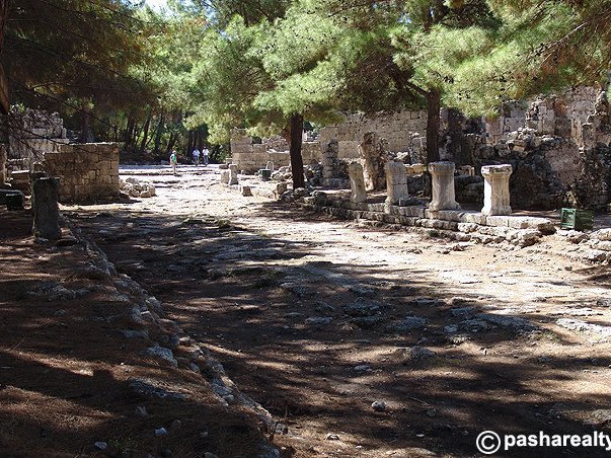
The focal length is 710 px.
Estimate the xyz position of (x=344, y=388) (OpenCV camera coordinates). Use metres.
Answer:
(0.30, 1.22, 5.43)

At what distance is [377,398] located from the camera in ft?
17.0

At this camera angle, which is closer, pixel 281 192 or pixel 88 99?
pixel 88 99

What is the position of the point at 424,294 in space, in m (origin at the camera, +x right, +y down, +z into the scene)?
(1.45, 0.80, 8.65)

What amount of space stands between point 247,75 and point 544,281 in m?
12.7

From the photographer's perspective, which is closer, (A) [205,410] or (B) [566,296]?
(A) [205,410]

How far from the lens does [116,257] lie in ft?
40.2

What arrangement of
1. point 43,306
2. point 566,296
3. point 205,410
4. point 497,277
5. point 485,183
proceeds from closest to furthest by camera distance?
point 205,410 → point 43,306 → point 566,296 → point 497,277 → point 485,183

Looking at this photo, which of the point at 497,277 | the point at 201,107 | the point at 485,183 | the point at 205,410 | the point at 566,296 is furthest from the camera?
the point at 201,107

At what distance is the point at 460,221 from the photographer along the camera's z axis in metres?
13.9

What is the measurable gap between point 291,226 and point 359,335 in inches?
393

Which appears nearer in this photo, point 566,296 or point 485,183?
point 566,296

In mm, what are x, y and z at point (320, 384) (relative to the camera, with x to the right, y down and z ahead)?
(119, 1218, 5550)

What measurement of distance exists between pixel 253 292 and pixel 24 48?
26.9 ft

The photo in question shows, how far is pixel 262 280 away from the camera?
9723 mm

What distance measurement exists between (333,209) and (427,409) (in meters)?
13.8

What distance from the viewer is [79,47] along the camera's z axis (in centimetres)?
1493

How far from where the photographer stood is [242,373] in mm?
5772

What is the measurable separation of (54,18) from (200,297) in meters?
8.11

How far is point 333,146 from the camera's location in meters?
29.2

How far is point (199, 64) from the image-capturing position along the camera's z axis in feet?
66.3

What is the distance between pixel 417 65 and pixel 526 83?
14.0ft

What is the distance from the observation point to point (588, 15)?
959 cm
